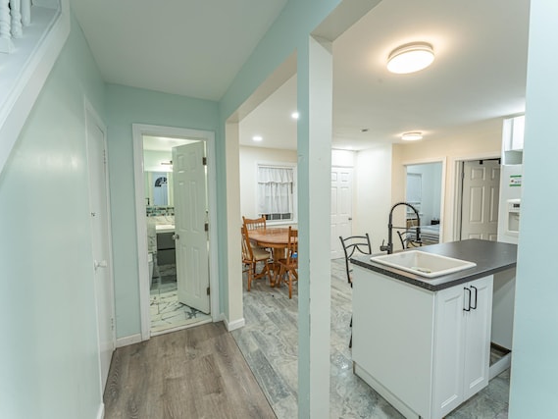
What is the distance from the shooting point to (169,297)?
3.53m

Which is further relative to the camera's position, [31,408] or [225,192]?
[225,192]

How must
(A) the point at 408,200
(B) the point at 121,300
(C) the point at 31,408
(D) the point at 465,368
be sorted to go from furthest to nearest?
(A) the point at 408,200, (B) the point at 121,300, (D) the point at 465,368, (C) the point at 31,408

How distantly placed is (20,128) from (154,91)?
1.98 metres

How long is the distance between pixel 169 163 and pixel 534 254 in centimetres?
566

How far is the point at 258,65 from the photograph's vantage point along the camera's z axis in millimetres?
1724

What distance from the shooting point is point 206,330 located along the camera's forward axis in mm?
2690

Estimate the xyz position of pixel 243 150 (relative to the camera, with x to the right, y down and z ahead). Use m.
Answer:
(-0.68, -1.15, 4.90)

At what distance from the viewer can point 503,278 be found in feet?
6.73

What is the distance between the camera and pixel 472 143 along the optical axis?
12.8 feet

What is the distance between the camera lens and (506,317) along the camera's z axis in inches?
81.4

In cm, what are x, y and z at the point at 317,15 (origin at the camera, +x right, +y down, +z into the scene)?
(17, -87, 111)

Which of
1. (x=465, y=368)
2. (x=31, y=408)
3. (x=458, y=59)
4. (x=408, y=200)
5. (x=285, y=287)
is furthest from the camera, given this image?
(x=408, y=200)

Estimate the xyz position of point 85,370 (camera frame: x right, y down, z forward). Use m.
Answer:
(-1.06, 0.89, 1.42)

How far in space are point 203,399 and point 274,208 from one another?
379 centimetres

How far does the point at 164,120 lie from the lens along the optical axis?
2526 mm

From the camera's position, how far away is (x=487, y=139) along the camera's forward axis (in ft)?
12.2

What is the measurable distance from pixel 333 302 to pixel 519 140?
3017 mm

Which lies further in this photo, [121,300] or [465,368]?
[121,300]

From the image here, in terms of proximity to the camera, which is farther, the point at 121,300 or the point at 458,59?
the point at 121,300

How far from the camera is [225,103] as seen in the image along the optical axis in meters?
2.50

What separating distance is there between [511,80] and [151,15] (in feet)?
9.56

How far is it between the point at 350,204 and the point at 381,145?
4.78 feet
